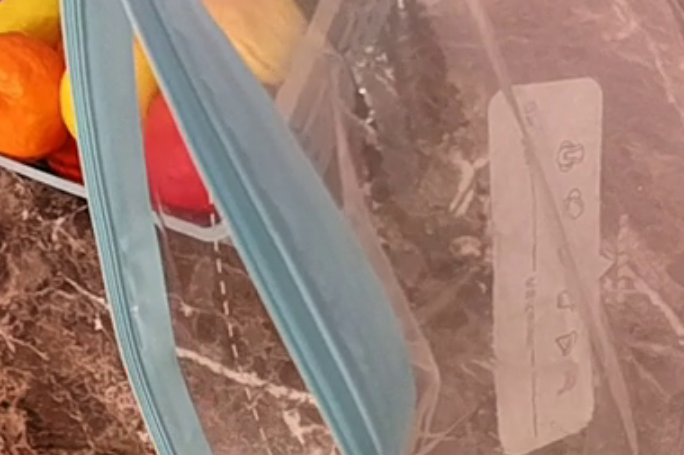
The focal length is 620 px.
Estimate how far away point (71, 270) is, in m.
0.385
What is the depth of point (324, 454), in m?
0.296
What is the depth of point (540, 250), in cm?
29.0
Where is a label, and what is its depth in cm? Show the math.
Position in the image: (548, 204)
Edge pixels: (494, 267), (600, 267)
Span in the image = 600 − 494 = 106 px
Real span ≈ 5.2 cm
Distance from the camera = focal length × real span ÷ span in the image = 620 × 5.2 ÷ 106 = 30.4 cm
